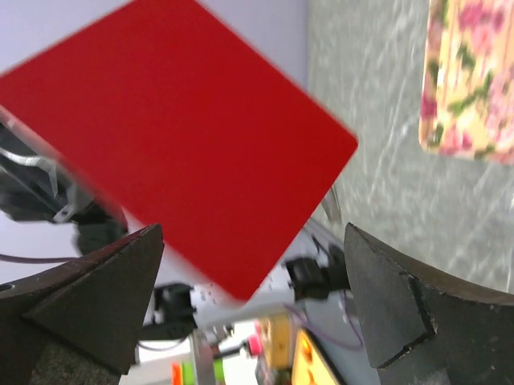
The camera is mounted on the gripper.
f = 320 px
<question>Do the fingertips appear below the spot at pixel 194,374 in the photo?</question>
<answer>no</answer>
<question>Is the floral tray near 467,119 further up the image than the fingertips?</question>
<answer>yes</answer>
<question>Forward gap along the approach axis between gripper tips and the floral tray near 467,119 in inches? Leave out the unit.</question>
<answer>8.9</answer>
